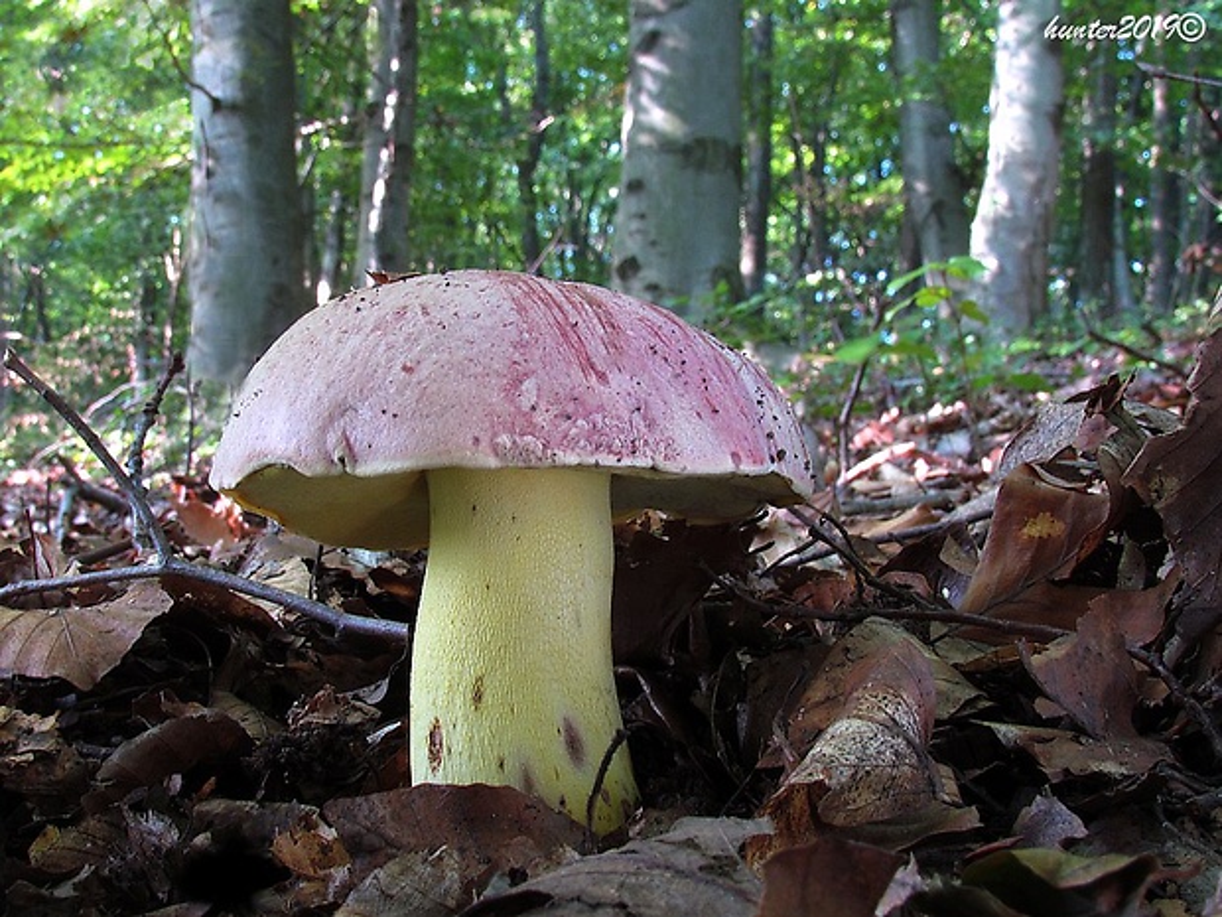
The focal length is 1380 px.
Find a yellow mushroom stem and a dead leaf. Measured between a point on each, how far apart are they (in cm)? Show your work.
Yellow mushroom stem: at (519, 639), depth: about 28.3 cm
Dead leaf: at (452, 829), depth: about 25.5 cm
Offset in the image plane: about 3.3 cm
Depth offset = 28.3 - 25.5 = 2.8 cm
Distance = sqrt(offset in the image plane^2 + depth offset^2) = sqrt(3.3^2 + 2.8^2) = 4.3 cm
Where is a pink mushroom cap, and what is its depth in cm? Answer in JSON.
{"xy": [501, 407], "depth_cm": 24.6}
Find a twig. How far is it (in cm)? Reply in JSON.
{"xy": [142, 436], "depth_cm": 35.6}
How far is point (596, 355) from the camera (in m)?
0.26
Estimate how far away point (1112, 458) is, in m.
0.29
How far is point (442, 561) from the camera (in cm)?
29.1
